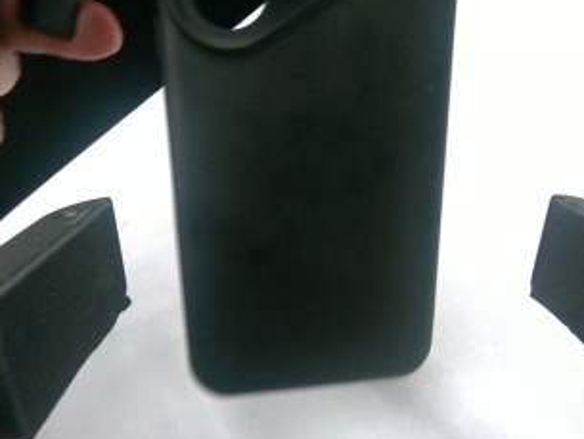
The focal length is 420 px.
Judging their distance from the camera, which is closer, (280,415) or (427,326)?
(427,326)

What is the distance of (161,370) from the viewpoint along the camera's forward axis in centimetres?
22.2

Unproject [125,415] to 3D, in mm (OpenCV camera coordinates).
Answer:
(-86, 101, 215)

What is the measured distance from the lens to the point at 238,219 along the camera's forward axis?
0.349 feet

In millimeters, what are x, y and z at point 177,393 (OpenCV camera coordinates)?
(-58, 88, 210)

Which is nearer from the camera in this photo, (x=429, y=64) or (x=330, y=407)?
(x=429, y=64)

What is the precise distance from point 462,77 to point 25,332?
0.279 metres

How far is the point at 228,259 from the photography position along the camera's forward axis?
0.109 m

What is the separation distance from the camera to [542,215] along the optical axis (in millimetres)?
189

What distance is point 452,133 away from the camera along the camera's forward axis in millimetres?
243

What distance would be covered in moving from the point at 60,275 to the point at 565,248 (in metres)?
0.094

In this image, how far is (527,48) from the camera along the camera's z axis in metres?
0.262

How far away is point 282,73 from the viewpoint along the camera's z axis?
0.099 metres

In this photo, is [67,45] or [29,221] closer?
[67,45]

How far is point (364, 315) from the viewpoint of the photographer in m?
0.115

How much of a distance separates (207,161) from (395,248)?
0.054 metres

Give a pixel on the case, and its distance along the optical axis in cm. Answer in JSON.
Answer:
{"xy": [305, 190], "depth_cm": 10.6}

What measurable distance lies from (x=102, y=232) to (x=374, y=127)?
0.218 ft
